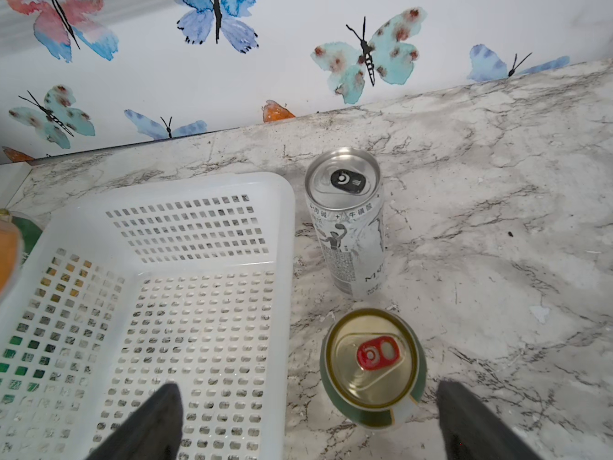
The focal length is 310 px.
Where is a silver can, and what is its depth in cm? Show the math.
Pixel: (344, 182)
Endpoints: (314, 227), (382, 218)
Span in pixels = √((382 - 314)² + (227 - 218)²) = 69 px
Actual span ≈ 4.8 cm
Depth = focal length × actual span / span in pixels = 310 × 4.8 / 69 = 21.6 cm
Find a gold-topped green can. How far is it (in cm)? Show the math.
Pixel: (371, 362)
Endpoints: (322, 379), (424, 357)
Span in pixels = √((424 - 322)² + (379 - 357)²) = 104 px
Actual span ≈ 6.0 cm
Depth = focal length × actual span / span in pixels = 310 × 6.0 / 104 = 17.9 cm
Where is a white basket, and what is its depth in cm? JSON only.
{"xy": [149, 297], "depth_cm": 36.5}
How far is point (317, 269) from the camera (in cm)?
34.4
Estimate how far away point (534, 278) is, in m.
0.29
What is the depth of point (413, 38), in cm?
41.1
